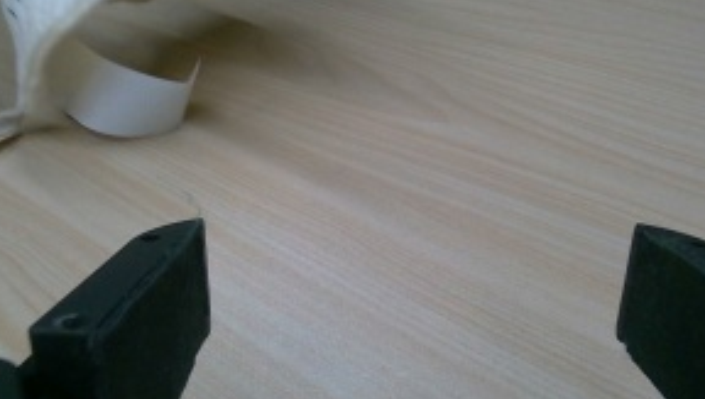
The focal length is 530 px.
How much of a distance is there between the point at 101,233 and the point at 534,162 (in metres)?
0.16

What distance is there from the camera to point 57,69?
0.706 feet

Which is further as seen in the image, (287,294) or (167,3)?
(167,3)

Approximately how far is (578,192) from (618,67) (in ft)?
0.35

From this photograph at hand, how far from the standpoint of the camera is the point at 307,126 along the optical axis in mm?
228

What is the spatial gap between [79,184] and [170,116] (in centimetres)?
4.5

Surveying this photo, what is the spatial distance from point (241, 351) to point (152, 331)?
79 millimetres

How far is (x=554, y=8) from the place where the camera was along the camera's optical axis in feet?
1.04

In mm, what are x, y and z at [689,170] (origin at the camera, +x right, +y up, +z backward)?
(133, 12, -208)

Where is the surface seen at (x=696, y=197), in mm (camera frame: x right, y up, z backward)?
(129, 1, -196)

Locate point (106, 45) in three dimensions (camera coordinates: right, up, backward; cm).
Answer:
(-12.9, 8.1, -28.2)

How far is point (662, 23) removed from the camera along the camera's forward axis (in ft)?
1.00

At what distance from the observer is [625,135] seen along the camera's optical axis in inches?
8.80

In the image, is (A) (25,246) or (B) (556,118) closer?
(A) (25,246)

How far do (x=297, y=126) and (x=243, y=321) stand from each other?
9.8 cm

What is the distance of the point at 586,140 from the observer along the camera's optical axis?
0.22 metres

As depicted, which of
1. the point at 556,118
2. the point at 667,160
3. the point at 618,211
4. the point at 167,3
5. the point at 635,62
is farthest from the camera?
the point at 167,3

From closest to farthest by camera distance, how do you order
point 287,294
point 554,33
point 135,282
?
point 135,282
point 287,294
point 554,33

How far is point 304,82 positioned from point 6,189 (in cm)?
13.1

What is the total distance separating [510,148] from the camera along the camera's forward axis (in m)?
0.22

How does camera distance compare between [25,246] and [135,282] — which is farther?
[25,246]

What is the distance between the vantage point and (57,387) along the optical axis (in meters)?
0.06

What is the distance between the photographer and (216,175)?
205 millimetres
